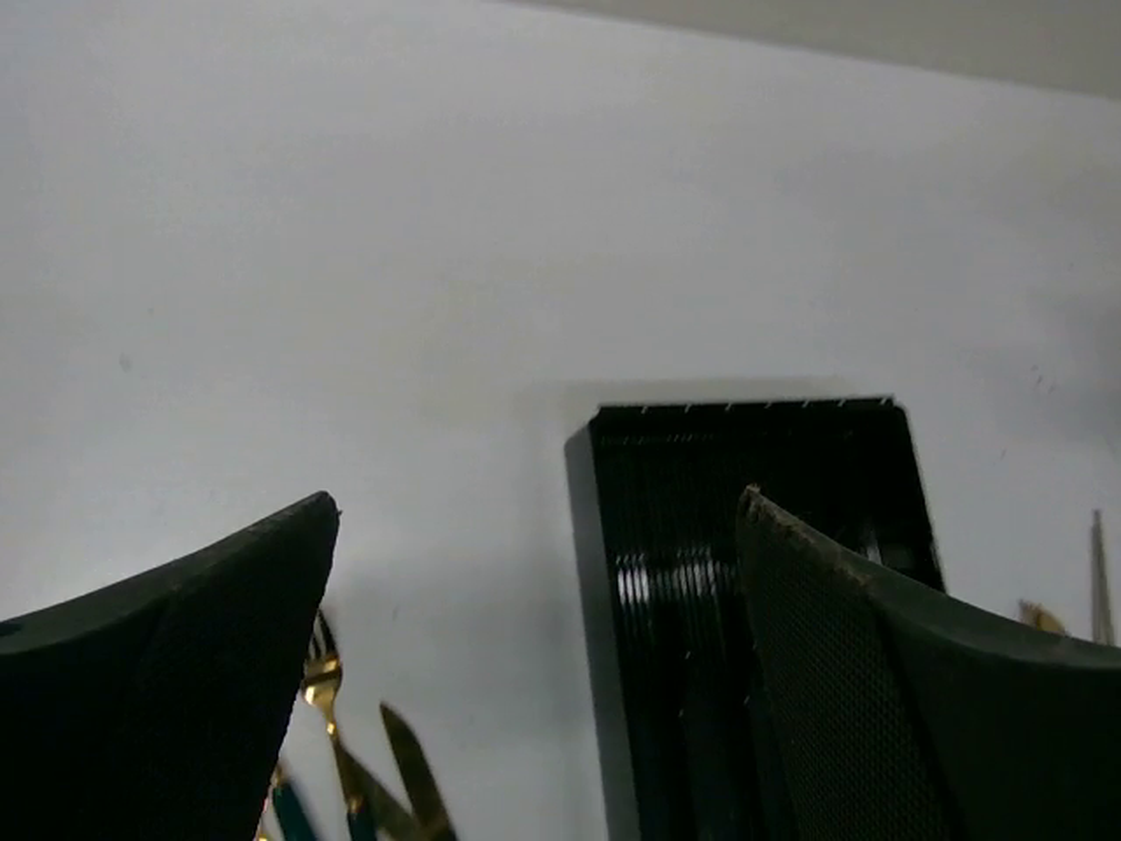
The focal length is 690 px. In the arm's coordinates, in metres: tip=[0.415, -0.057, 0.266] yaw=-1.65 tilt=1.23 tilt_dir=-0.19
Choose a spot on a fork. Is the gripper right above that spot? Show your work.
Fork: at (321, 684)
Spot straight below the gripper: (419, 600)
Gap right in the picture ≈ -0.046 m
Gap up in the picture ≈ -0.043 m
Picture right, in the arm's axes = (cos(yaw), sin(yaw)) = (cos(-1.65), sin(-1.65)) = (-0.079, -0.997)
Picture up, in the arm's axes = (-sin(yaw), cos(yaw)) = (0.997, -0.079)
Move = gap right · picture right + gap up · picture up = -0.046 · (-0.079, -0.997) + (-0.043) · (0.997, -0.079) = (-0.039, 0.049) m
Goal = tip + move = (0.415, -0.057) + (-0.039, 0.049) = (0.376, -0.008) m
Distance to move = √((-0.039)² + 0.049²) = 0.063 m
Lined up (within 0.02 m)? 0.063 ≥ 0.02, so no
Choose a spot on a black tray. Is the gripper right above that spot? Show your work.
Black tray: at (659, 473)
Spot straight below the gripper: (419, 600)
Gap right in the picture ≈ 0.137 m
Gap up in the picture ≈ 0.078 m
Picture right, in the arm's axes = (cos(yaw), sin(yaw)) = (cos(-1.65), sin(-1.65)) = (-0.079, -0.997)
Picture up, in the arm's axes = (-sin(yaw), cos(yaw)) = (0.997, -0.079)
Move = gap right · picture right + gap up · picture up = 0.137 · (-0.079, -0.997) + 0.078 · (0.997, -0.079) = (0.067, -0.143) m
Goal = tip + move = (0.415, -0.057) + (0.067, -0.143) = (0.482, -0.200) m
Distance to move = √(0.067² + (-0.143)²) = 0.158 m
Lined up (within 0.02 m)? 0.158 ≥ 0.02, so no
